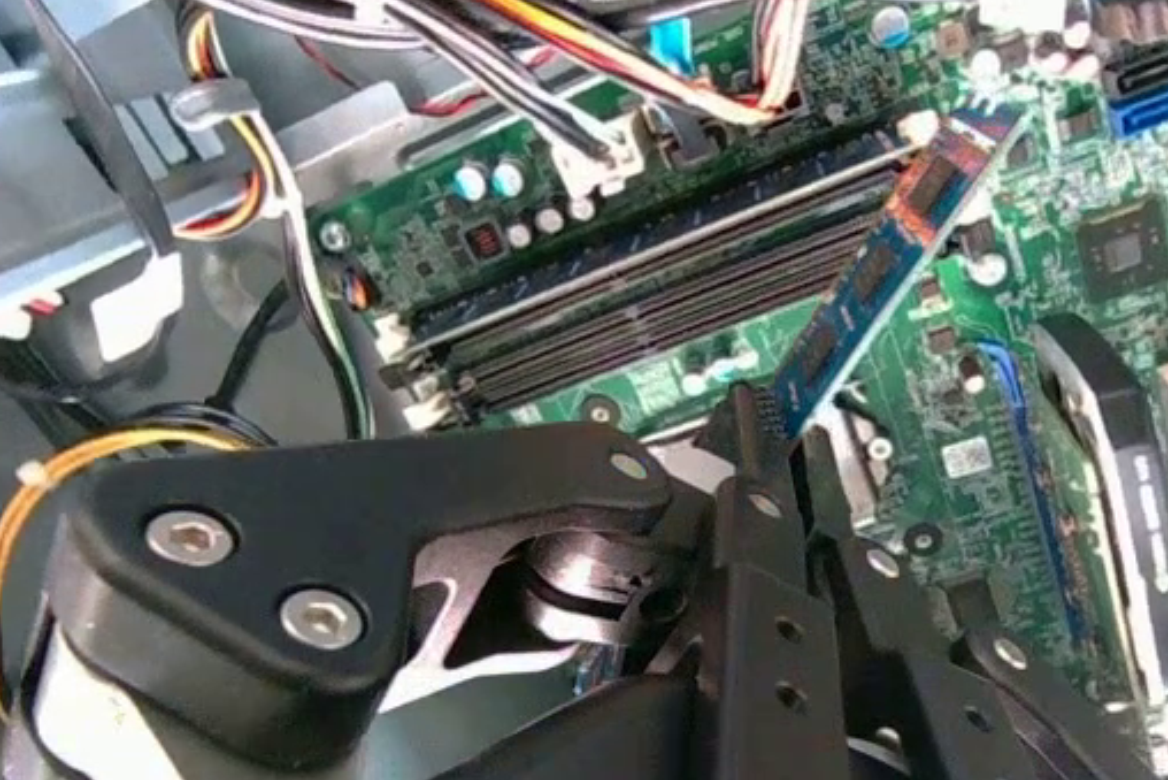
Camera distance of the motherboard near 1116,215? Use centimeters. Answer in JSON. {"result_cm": 23}
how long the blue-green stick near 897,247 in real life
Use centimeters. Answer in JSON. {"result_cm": 6}
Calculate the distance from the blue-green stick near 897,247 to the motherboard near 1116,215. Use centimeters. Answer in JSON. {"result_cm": 11}
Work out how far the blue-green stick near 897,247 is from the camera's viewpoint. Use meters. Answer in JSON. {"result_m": 0.15}
